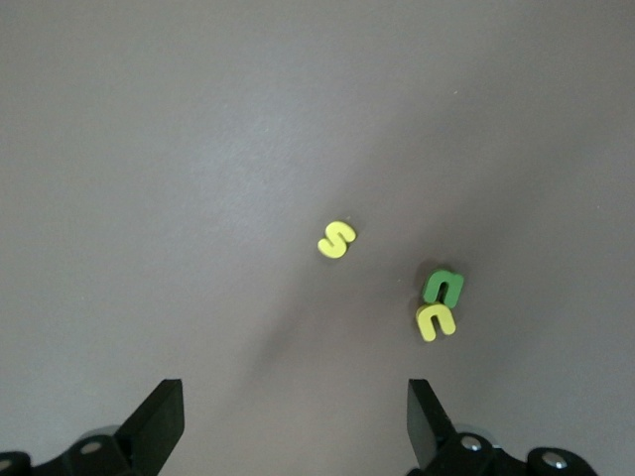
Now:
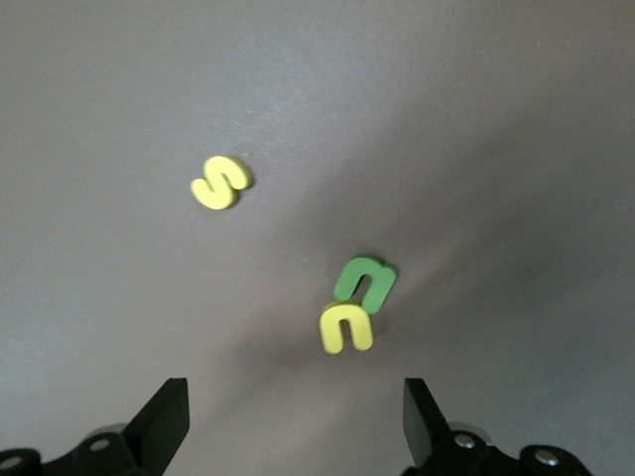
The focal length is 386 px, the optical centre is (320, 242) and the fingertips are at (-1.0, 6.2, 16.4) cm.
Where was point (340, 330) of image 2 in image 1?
[432, 324]
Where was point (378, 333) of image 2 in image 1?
[458, 320]
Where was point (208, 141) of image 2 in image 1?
[327, 212]
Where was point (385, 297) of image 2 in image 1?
[459, 294]
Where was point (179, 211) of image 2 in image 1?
[310, 263]
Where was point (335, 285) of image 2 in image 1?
[424, 293]
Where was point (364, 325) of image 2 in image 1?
[448, 317]
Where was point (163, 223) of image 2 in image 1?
[299, 273]
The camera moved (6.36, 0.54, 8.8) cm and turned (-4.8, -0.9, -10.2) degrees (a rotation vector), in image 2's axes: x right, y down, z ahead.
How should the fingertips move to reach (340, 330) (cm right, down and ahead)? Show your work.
In image 1: (432, 324)
Lens distortion: small
Without the rotation = (432, 324) rotated by (4.8, 0.9, 10.2) degrees = (423, 310)
Shift in x = 423 - 340 = 83 px
Pixels from centre = 423 - 320 = 103 px
Depth = (focal length * move right - pixels from centre * move ahead) / shift = (386 * 6.36 - 103 * 8.8) / 83 = (2454.96 - 906.4) / 83 = 1548.56 / 83 = 18.7 cm
Right of the camera = (x - centre x) * depth / focal length = (340 - 320) * 18.7 / 386 = 1.0 cm
Down from the camera = (y - centre y) * depth / focal length = (330 - 242) * 18.7 / 386 = 4.3 cm
Offset = (right, down, depth) - fingertips = (1.0, 4.3, 18.7) - (-1.0, 6.2, 16.4) = (2.0, -1.9, 2.3) cm
Would closing now pinch that exact spot? no
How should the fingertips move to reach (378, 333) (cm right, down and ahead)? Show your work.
In image 1: (458, 320)
Lens distortion: small
Without the rotation = (458, 320) rotated by (4.8, 0.9, 10.2) degrees = (450, 311)
Shift in x = 450 - 378 = 72 px
Pixels from centre = 450 - 320 = 130 px
Depth = (focal length * move right - pixels from centre * move ahead) / shift = (386 * 6.36 - 130 * 8.8) / 72 = (2454.96 - 1144) / 72 = 1310.96 / 72 = 18.2 cm
Right of the camera = (x - centre x) * depth / focal length = (378 - 320) * 18.2 / 386 = 2.7 cm
Down from the camera = (y - centre y) * depth / focal length = (333 - 242) * 18.2 / 386 = 4.3 cm
Offset = (right, down, depth) - fingertips = (2.7, 4.3, 18.2) - (-1.0, 6.2, 16.4) = (3.7, -1.9, 1.8) cm
Would closing now pinch that exact spot? no
